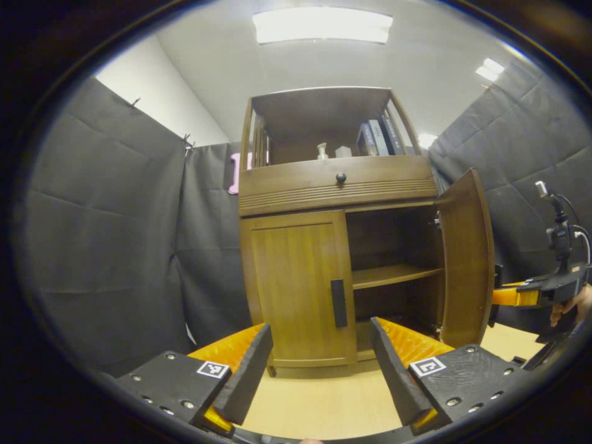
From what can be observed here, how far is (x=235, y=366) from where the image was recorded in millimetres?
73

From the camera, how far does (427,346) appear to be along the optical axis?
7.2cm

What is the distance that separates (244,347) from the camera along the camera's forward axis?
98mm

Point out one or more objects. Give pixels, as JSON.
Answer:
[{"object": "inner shelf", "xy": [395, 275]}, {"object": "dark vertical handle", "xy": [338, 303]}, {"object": "wooden shoe cabinet", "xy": [337, 185]}]

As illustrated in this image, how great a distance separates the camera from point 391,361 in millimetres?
69

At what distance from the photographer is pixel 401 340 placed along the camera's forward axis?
0.293 feet
